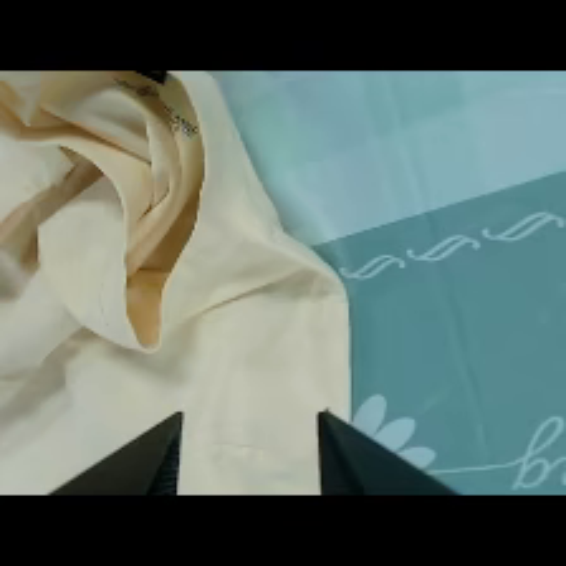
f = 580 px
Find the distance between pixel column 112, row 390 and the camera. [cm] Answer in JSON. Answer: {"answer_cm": 40.5}
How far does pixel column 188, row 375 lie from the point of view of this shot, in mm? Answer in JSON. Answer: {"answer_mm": 378}
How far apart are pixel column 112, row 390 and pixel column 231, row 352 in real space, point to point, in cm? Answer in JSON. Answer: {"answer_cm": 10.0}
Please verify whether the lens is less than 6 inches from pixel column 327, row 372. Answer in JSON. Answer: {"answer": false}
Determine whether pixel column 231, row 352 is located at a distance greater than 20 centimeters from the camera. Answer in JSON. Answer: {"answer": true}
